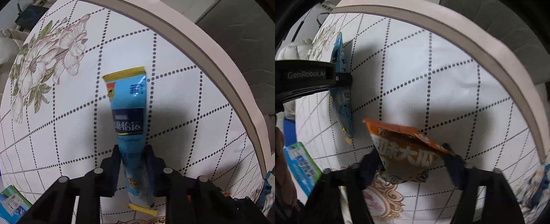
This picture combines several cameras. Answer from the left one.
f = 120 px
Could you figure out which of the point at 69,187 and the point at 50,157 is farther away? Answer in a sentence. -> The point at 50,157 is farther.
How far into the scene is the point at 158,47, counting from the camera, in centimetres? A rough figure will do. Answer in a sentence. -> The point at 158,47 sits about 9 centimetres away.
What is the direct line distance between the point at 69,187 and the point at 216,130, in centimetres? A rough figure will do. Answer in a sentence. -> I'd say 14 centimetres.
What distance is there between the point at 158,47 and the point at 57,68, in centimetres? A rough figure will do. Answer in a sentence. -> It comes to 10 centimetres.
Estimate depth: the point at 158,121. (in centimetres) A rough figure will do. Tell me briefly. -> Roughly 10 centimetres from the viewpoint.
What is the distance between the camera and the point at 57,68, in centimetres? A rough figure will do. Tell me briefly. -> 9 centimetres.
